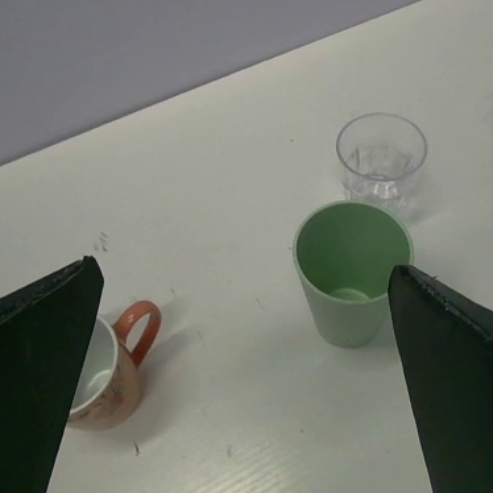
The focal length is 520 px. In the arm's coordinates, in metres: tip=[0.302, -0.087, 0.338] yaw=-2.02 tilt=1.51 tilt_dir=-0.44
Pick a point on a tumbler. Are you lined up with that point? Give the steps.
Tumbler: at (351, 268)
Going straight down, the gripper lands at: (296, 471)
Error right in the picture ≈ 0.056 m
Error up in the picture ≈ 0.159 m
Picture right, in the arm's axes = (cos(yaw), sin(yaw)) = (cos(-2.02), sin(-2.02)) = (-0.434, -0.901)
Picture up, in the arm's axes = (-sin(yaw), cos(yaw)) = (0.901, -0.434)
Move = error right * picture right + error up * picture up = 0.056 * (-0.434, -0.901) + 0.159 * (0.901, -0.434) = (0.119, -0.119) m
Goal = tip + move = (0.302, -0.087) + (0.119, -0.119) = (0.421, -0.206) m
Distance to move = sqrt(0.119^2 + (-0.119)^2) = 0.168 m
Lined up (within 0.02 m)? 0.168 >= 0.02, so no
